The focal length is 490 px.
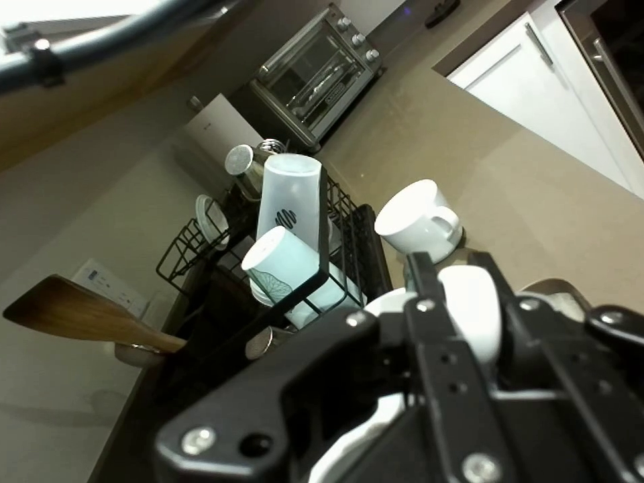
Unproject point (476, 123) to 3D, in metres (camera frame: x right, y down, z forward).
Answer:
(0.256, -0.195, 0.795)

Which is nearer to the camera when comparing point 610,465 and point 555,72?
point 610,465

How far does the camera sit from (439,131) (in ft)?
2.927

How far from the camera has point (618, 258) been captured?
1.272ft

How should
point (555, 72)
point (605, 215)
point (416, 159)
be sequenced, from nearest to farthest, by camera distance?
point (605, 215)
point (416, 159)
point (555, 72)

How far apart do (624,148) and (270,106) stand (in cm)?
105.2

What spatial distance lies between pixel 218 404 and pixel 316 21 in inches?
67.22

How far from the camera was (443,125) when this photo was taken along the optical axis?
0.904m

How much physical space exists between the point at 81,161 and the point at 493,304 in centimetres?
96.8

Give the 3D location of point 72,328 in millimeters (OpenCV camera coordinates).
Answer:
(-252, 89, 526)

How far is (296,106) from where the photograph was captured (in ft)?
5.033

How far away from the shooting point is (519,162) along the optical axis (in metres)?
0.608

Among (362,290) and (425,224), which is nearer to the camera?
(425,224)

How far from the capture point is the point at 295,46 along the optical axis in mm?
1569

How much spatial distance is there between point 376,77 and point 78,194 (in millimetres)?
1117

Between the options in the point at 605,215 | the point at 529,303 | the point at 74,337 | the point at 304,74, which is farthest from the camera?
the point at 304,74

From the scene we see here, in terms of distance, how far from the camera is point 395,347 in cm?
10.1

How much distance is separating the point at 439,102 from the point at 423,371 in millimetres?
995

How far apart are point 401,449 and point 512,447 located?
1.8 centimetres

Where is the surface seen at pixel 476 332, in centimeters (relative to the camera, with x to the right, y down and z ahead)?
(4.1, 2.4, 12.7)

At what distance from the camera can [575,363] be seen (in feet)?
0.308

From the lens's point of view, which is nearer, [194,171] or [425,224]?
[425,224]

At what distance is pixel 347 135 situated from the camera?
1388mm
